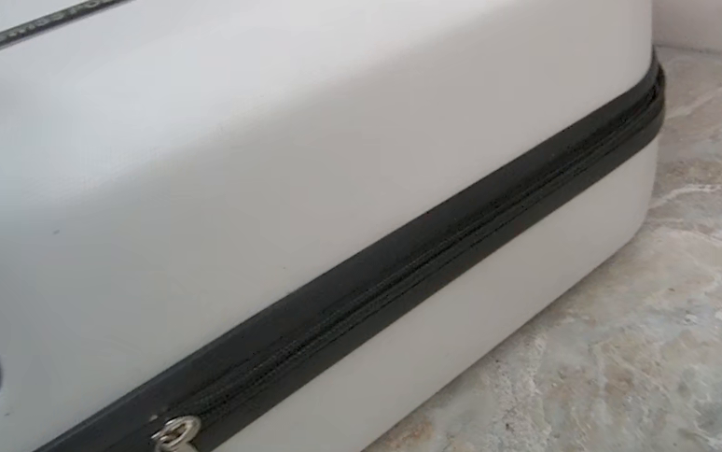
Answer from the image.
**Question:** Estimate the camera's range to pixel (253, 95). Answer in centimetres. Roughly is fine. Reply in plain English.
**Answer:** The depth of pixel (253, 95) is 21 centimetres.

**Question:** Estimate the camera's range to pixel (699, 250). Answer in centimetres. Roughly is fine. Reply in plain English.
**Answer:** The depth of pixel (699, 250) is 36 centimetres.

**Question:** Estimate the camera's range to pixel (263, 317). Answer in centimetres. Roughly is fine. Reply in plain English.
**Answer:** The depth of pixel (263, 317) is 25 centimetres.

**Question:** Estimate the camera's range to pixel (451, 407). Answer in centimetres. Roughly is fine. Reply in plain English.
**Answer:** The depth of pixel (451, 407) is 35 centimetres.

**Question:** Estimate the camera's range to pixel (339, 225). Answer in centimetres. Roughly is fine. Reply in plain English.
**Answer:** The depth of pixel (339, 225) is 24 centimetres.

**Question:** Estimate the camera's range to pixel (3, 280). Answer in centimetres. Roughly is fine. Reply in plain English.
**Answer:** The depth of pixel (3, 280) is 20 centimetres.

